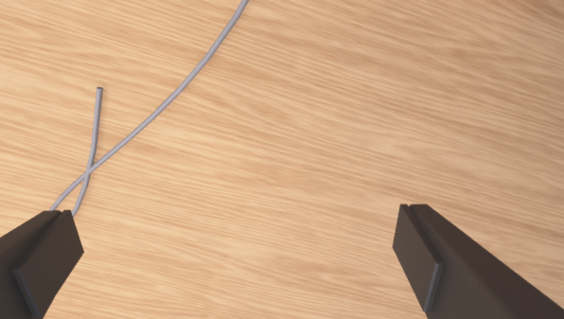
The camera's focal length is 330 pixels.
How far away from the viewer does the surface at (115, 295) sit? Tell me briefly.
About 25.4 centimetres from the camera.
Which has the lower depth value, the surface at (424, 78) or the surface at (522, 161)? Tell me briefly.
The surface at (424, 78).
Estimate the distance between the camera and the surface at (296, 29). Tell me briefly.
Estimated at 16.8 centimetres.
Next, the distance between the surface at (404, 94) and the surface at (296, 29). Tell me briefly.
About 7.0 centimetres.
Need the farther of the surface at (77, 282) and the surface at (404, 94) from the camera. Tell me briefly.
The surface at (77, 282), I'd say.
Distance of the surface at (389, 179) relative to the surface at (424, 78)? Tell me briefly.
Close to 6.5 centimetres.
Determine the distance from the surface at (522, 161) to the surface at (77, 282). Tell me briefly.
Close to 31.2 centimetres.
